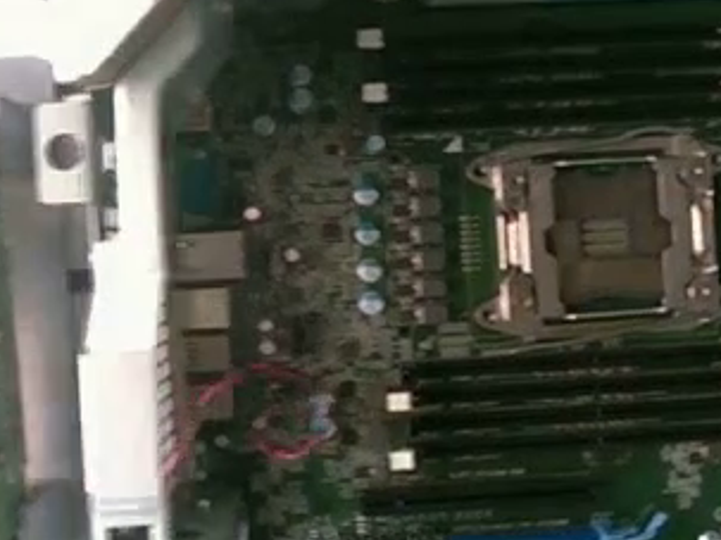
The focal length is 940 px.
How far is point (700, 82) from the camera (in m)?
0.362
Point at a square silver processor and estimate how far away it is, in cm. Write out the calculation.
Location: (603, 222)
Edge pixels: (499, 240), (715, 229)
Size in the image = √((715 - 499)² + (240 - 229)²) = 216 px
True size ≈ 8.4 cm
Distance = focal length · true size / size in the image = 940 · 8.4 / 216 = 36.6 cm
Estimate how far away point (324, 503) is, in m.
0.359
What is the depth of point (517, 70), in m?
0.362
